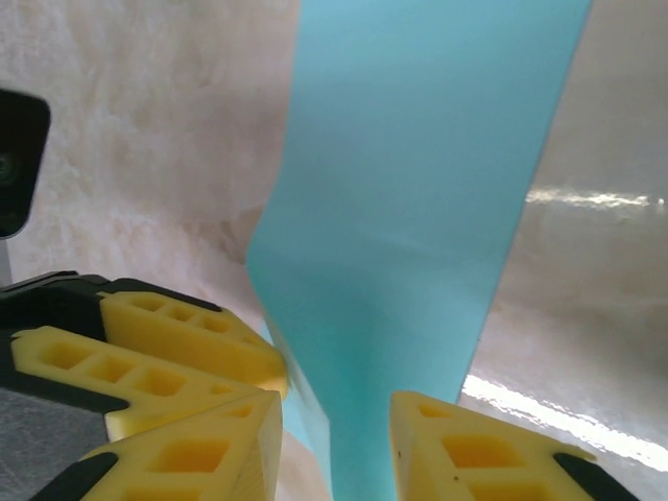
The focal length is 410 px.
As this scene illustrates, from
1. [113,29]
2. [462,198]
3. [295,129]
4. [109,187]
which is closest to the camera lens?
[462,198]

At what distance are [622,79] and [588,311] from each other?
55 mm

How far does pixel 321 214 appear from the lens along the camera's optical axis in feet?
0.514

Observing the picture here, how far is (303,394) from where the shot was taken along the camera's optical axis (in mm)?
179

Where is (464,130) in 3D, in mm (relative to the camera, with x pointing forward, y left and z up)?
(117, -37, 35)

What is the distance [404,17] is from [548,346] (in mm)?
104

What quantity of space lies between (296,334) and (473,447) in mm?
113

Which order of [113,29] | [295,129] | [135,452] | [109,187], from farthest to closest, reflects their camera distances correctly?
1. [109,187]
2. [113,29]
3. [295,129]
4. [135,452]

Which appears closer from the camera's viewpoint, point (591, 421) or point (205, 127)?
point (591, 421)

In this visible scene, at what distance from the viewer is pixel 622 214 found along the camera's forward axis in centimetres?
9.5

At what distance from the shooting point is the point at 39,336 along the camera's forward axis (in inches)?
4.10

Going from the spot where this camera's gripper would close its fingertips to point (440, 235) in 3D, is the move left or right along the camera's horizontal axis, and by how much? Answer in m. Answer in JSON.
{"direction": "right", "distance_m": 0.032}

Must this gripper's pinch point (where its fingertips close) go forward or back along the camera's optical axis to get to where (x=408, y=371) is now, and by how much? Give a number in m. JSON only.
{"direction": "forward", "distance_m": 0.048}

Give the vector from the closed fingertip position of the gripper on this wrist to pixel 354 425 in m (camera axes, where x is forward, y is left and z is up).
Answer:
(0.068, -0.007, -0.032)

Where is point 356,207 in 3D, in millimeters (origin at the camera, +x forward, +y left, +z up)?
(145, -8, 17)

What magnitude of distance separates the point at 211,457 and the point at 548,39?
119 mm

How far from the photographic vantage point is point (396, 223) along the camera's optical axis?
13.6cm

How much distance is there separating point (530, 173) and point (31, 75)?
423 millimetres

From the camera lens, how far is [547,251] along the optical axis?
107 millimetres

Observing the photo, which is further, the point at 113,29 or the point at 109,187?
the point at 109,187

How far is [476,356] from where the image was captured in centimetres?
12.4

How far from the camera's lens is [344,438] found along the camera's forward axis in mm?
166

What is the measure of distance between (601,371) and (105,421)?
11.7 cm

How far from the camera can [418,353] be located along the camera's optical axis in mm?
137

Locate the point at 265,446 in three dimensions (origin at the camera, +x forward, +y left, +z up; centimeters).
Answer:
(7.7, 1.3, -3.6)

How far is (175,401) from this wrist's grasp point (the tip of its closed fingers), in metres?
0.038

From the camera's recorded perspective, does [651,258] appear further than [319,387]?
No
